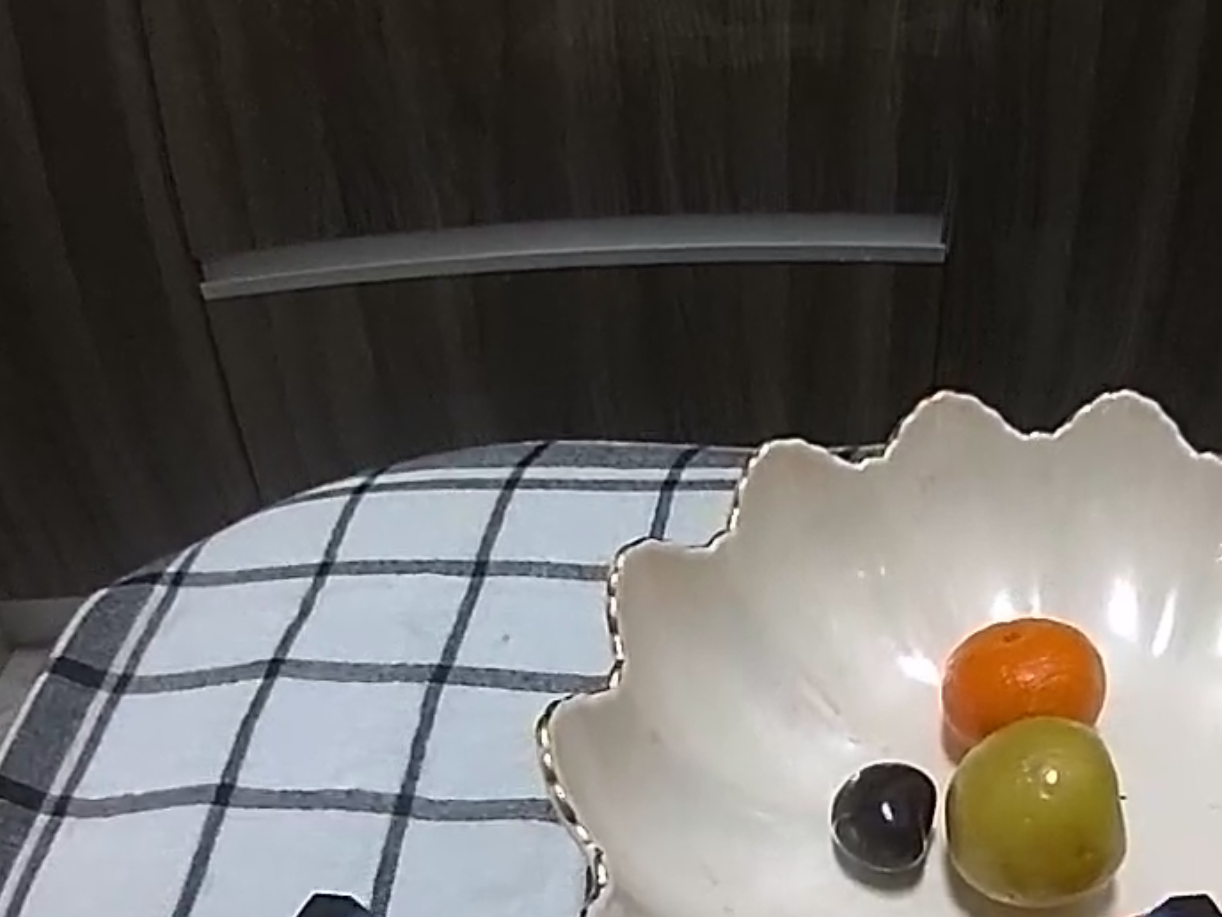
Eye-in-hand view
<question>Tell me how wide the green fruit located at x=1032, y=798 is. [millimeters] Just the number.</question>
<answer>43</answer>
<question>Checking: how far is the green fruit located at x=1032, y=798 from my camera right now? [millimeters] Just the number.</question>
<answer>250</answer>
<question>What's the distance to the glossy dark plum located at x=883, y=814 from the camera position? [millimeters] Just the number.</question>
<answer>274</answer>
